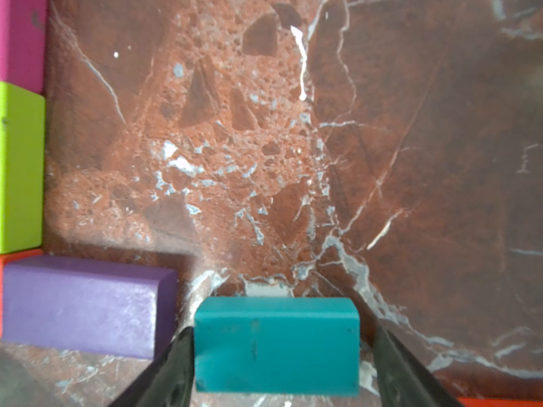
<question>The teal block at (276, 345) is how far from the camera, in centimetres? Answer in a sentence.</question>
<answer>The depth of the teal block at (276, 345) is 8 cm.</answer>
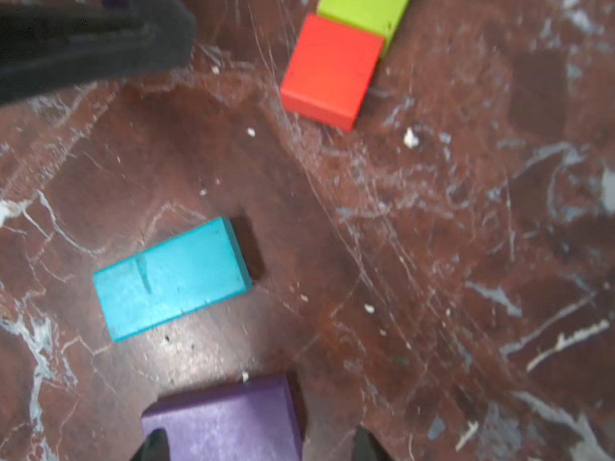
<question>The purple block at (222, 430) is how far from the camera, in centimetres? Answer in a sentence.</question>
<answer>The depth of the purple block at (222, 430) is 12 cm.</answer>
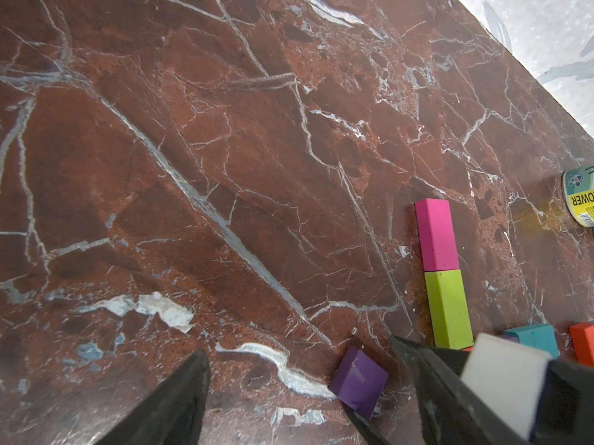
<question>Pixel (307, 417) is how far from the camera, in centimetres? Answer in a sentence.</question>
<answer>The depth of pixel (307, 417) is 16 cm.</answer>
